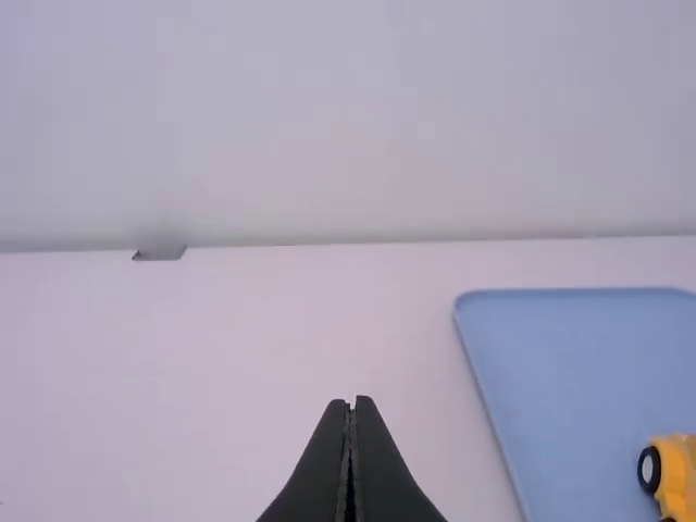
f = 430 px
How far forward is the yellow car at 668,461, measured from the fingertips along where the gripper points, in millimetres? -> 108 mm.
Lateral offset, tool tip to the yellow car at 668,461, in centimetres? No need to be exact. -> 19 cm right.
